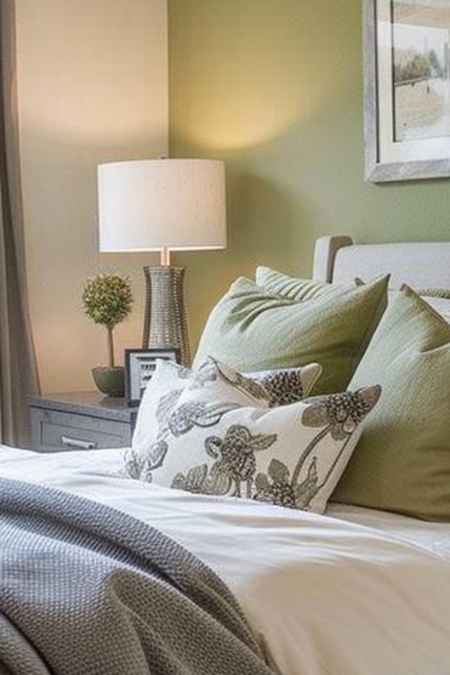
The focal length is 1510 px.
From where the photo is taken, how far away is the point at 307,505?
3.03m

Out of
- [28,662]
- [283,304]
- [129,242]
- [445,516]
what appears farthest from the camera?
[129,242]

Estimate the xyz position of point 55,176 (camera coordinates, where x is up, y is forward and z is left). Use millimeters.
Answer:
(572, 5361, 604)

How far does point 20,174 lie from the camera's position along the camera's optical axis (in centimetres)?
522

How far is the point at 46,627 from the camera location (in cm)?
204

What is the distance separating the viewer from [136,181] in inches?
193

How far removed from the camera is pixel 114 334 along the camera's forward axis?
18.3ft

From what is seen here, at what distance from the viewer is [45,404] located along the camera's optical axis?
4.98m

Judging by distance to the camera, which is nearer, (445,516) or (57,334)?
(445,516)

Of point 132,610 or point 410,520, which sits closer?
point 132,610

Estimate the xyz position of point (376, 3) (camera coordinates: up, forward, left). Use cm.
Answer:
(102, 458, -46)

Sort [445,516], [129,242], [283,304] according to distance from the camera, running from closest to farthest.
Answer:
[445,516]
[283,304]
[129,242]

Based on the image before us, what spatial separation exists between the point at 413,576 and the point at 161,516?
1.68 ft

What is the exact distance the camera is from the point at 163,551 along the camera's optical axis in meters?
2.26

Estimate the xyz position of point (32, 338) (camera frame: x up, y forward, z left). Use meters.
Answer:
(0.00, 5.23, 0.67)

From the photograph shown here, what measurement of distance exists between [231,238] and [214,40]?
707mm

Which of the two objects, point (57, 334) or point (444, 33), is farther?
point (57, 334)

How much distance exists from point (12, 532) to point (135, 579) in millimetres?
329

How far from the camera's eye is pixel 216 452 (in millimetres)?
3121

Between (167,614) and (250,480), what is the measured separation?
936 mm

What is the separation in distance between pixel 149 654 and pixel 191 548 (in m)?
0.44

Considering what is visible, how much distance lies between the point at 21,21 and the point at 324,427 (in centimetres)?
270

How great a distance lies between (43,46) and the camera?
5.32 m
